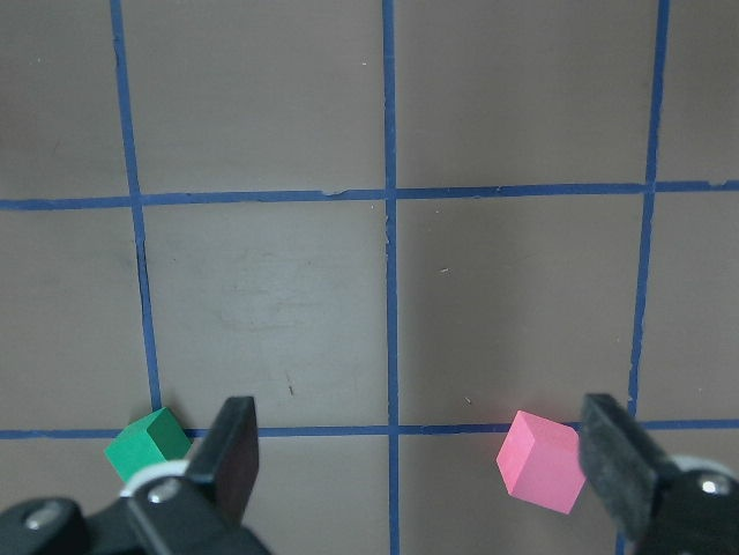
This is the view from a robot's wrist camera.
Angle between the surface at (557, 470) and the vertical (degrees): 87
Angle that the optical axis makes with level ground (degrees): 78
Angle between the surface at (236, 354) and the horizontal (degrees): 0
